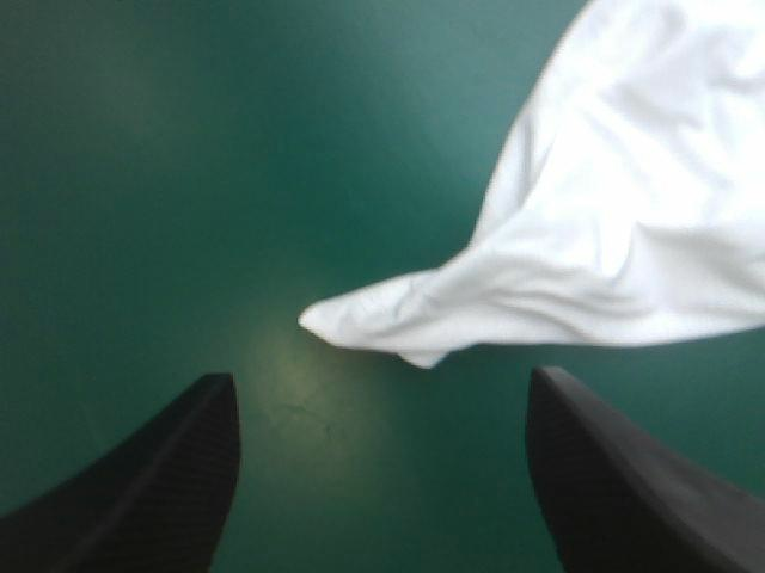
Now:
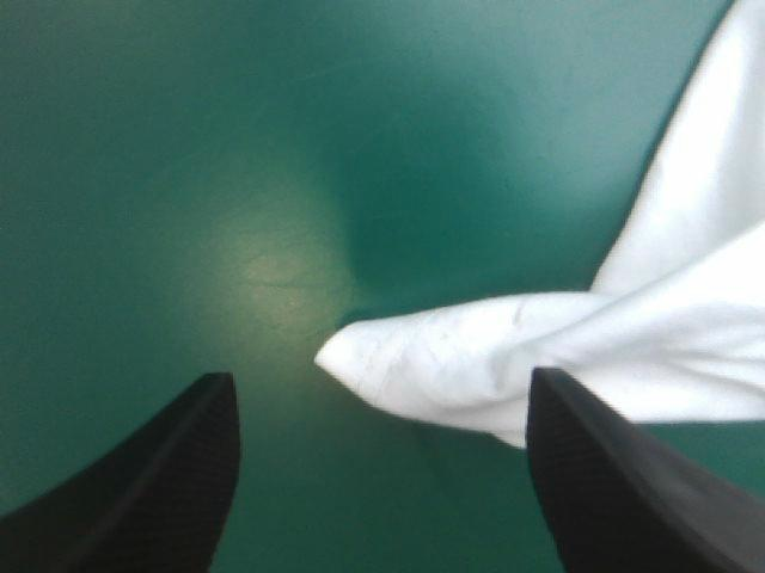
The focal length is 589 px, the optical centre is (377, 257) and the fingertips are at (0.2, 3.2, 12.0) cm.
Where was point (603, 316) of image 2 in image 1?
[444, 270]
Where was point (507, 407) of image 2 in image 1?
[404, 332]
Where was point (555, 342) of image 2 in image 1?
[422, 287]
